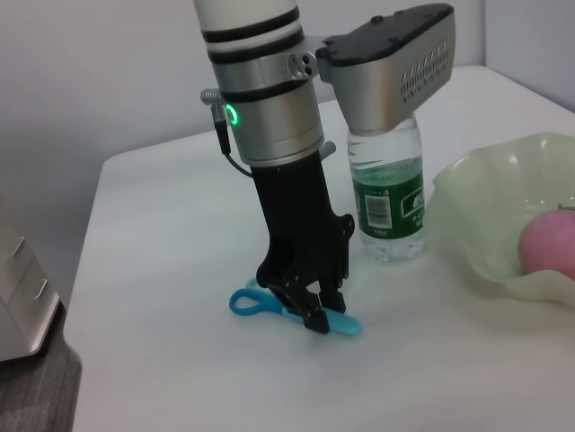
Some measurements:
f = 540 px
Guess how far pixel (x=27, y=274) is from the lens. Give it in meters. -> 1.617 m
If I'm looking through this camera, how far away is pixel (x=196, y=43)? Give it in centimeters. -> 77.6 cm
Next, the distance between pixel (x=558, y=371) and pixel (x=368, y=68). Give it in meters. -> 0.233 m
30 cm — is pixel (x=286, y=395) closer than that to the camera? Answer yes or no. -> no
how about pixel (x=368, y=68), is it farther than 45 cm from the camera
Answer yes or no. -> no
